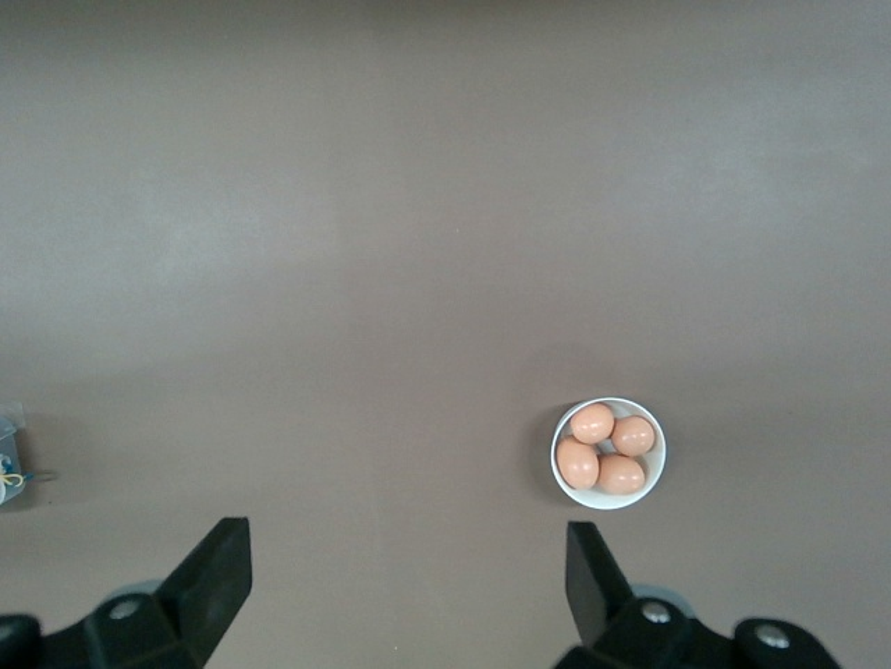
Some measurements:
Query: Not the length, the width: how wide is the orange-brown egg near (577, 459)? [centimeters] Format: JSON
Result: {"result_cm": 4.0}
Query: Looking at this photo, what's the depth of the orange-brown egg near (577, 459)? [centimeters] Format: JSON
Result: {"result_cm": 55.0}
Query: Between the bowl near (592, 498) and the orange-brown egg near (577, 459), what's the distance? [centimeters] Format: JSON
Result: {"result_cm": 4.6}
